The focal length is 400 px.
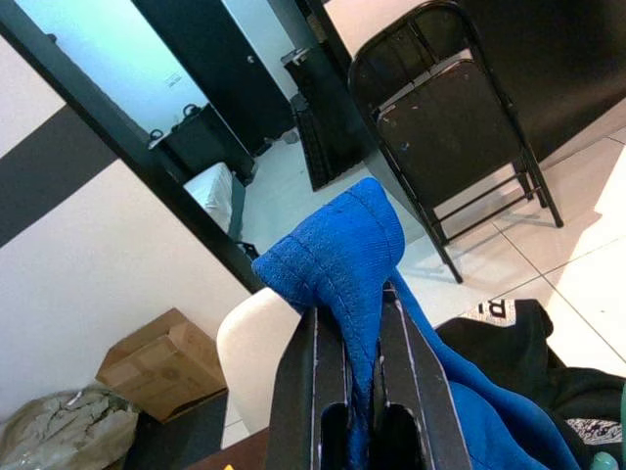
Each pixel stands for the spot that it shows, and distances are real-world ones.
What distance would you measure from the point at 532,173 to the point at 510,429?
1.461 meters

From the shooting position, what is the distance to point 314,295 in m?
0.086

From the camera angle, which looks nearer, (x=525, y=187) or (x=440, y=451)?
(x=440, y=451)

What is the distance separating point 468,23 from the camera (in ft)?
3.673

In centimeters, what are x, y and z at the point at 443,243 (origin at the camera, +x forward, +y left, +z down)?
(159.6, -50.9, 3.7)

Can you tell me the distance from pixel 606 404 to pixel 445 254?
3.509 feet

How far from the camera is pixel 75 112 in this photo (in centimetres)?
118.6

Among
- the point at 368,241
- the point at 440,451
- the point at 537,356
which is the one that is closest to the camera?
the point at 440,451

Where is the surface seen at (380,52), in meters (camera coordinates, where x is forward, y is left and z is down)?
(1.168, -0.187, -0.534)

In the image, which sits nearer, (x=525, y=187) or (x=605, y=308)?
(x=605, y=308)

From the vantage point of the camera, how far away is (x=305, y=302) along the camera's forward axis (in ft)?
0.286

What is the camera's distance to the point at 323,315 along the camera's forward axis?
0.084 metres

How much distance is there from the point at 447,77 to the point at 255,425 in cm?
111.1

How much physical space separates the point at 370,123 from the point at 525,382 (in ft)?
3.378

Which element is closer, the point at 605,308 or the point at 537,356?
the point at 537,356

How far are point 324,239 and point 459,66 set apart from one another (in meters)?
1.324

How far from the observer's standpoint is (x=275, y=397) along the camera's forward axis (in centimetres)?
7.3

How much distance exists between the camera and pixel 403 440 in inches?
2.65

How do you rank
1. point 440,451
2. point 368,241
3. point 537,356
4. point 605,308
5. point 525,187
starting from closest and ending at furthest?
point 440,451
point 368,241
point 537,356
point 605,308
point 525,187

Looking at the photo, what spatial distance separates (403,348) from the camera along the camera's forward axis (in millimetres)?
77

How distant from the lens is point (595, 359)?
1.036 m

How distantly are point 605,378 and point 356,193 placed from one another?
437 millimetres

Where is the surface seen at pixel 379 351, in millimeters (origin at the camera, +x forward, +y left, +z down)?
(78, -12, 23)
